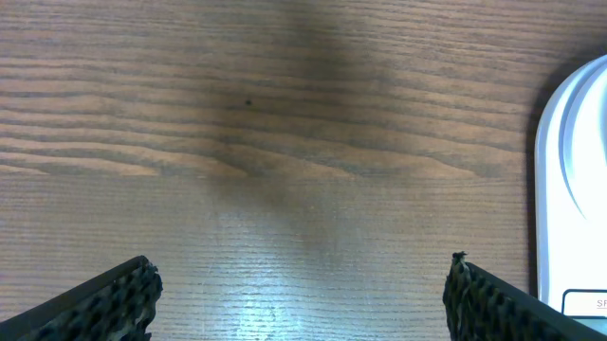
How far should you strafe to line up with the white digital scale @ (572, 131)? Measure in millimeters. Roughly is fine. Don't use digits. right one hundred seventy millimetres
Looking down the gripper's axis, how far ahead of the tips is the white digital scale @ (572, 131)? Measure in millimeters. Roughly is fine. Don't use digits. one hundred fourteen millimetres
